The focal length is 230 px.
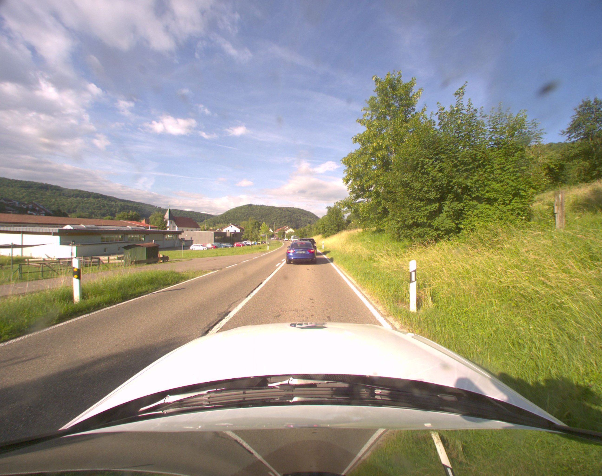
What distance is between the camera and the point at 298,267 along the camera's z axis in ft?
38.7

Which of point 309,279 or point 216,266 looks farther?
point 216,266

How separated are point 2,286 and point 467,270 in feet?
64.4

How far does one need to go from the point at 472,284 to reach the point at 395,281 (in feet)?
6.77

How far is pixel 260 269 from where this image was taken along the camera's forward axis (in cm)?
1133

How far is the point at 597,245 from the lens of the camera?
4022 mm

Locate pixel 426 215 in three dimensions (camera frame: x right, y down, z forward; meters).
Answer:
(6.35, -1.09, 11.82)

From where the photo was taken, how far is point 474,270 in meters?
5.81

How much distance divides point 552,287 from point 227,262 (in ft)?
51.3

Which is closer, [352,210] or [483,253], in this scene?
[483,253]

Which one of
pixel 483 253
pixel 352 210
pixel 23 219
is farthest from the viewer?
pixel 23 219

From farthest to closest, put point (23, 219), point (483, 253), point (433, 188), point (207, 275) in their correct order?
point (23, 219)
point (433, 188)
point (207, 275)
point (483, 253)

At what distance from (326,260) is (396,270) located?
276 inches

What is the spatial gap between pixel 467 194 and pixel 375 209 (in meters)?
7.72

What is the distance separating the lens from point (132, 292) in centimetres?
613

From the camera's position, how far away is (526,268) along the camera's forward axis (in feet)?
15.4

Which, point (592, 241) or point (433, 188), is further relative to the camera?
point (433, 188)

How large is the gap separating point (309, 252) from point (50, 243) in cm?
4969

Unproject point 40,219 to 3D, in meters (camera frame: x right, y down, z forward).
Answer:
(-61.58, -3.91, 52.37)

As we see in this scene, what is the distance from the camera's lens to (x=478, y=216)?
34.9 feet

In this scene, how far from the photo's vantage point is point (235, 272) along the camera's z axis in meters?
10.4

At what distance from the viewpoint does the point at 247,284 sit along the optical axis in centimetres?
761

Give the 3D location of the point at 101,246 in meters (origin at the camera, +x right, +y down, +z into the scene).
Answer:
(-38.19, 1.78, 42.25)
